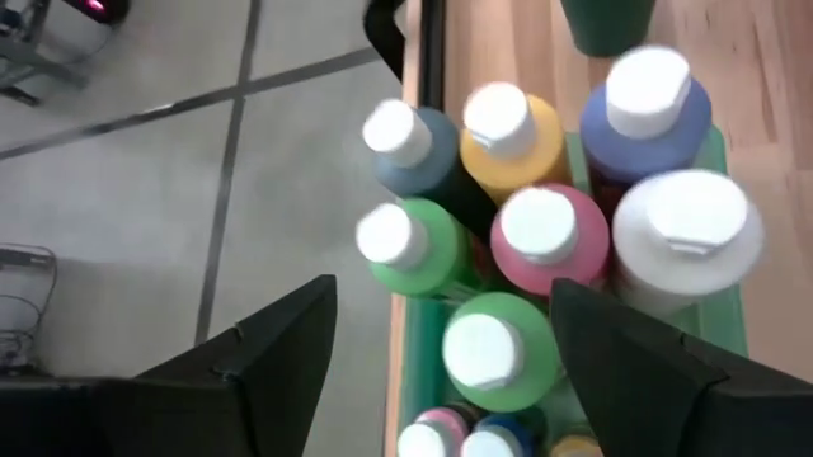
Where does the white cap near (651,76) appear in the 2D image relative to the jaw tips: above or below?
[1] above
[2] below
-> [1] above
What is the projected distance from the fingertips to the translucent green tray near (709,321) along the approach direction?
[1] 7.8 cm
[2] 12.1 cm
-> [2] 12.1 cm
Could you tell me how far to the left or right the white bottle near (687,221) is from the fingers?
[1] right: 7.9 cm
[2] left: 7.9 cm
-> [1] right: 7.9 cm
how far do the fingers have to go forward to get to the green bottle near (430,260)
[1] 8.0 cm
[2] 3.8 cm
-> [1] 8.0 cm
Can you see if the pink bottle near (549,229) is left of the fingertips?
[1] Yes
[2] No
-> [2] No
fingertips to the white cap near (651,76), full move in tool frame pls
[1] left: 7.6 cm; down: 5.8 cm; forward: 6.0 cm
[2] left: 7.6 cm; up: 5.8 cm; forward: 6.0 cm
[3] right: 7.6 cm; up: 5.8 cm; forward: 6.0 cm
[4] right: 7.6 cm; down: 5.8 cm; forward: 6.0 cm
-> [3] right: 7.6 cm; up: 5.8 cm; forward: 6.0 cm
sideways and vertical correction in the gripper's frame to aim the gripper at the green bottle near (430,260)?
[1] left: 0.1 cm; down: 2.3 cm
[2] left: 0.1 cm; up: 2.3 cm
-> [1] left: 0.1 cm; down: 2.3 cm
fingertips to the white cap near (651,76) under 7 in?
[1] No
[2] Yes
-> [2] Yes
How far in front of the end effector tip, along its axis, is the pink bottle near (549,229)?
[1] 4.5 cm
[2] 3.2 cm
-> [1] 4.5 cm
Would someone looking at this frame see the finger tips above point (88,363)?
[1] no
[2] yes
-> [2] yes
